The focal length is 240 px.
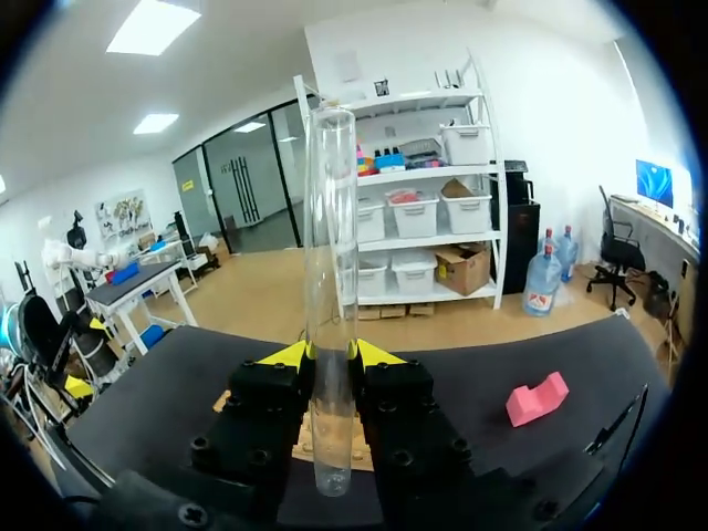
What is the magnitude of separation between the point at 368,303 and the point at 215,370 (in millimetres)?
1346

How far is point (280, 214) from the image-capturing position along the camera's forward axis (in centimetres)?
352.7

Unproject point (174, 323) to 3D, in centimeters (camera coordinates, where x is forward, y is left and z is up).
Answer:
(211.1, 188.5, -75.2)

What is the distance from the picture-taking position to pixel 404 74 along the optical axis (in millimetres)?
1346

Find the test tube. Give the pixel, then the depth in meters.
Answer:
(329, 277), 0.094 meters

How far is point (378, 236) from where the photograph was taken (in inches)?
57.54

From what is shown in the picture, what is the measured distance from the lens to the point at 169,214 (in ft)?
12.670

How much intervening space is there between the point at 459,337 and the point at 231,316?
2001 millimetres

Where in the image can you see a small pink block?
(537, 398)

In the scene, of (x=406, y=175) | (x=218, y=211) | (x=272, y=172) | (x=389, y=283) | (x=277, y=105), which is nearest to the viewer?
(x=406, y=175)

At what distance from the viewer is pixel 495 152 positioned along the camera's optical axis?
1022 mm

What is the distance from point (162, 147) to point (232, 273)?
3.406m

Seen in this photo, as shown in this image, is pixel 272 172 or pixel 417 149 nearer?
pixel 417 149

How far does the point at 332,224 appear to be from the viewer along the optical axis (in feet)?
0.312

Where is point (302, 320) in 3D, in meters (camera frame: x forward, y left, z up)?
(1.881, 0.306, -0.519)

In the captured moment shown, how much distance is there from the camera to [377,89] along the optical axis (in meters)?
1.117

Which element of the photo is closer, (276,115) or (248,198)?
(276,115)

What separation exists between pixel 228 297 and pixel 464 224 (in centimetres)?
248.1

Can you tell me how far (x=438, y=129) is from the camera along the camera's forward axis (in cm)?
146.3
